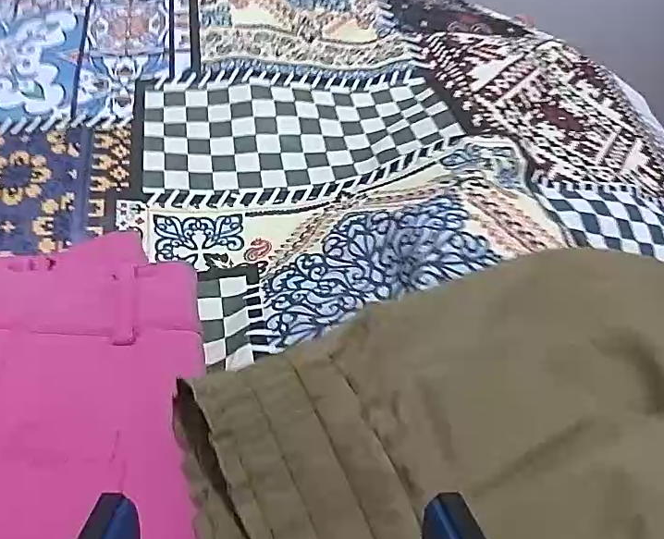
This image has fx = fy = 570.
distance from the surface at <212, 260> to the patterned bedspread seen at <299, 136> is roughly 115 mm
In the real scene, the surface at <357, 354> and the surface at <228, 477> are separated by 60 mm, point to point.
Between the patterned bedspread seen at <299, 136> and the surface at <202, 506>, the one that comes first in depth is the surface at <202, 506>.
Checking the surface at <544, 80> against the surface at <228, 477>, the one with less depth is the surface at <228, 477>.
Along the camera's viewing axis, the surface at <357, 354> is 191 mm out.
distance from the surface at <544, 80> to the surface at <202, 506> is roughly 416 mm
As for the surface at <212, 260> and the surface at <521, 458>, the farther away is the surface at <212, 260>.
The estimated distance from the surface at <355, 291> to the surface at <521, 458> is 112 mm.
